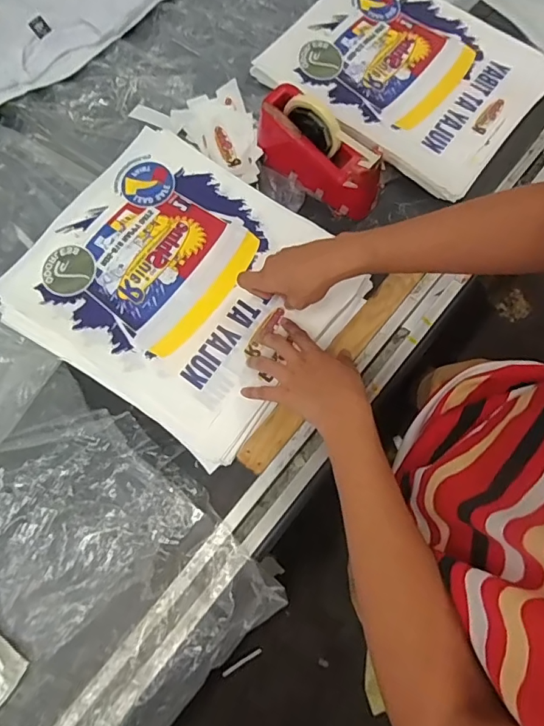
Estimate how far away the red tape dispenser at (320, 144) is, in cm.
69.2
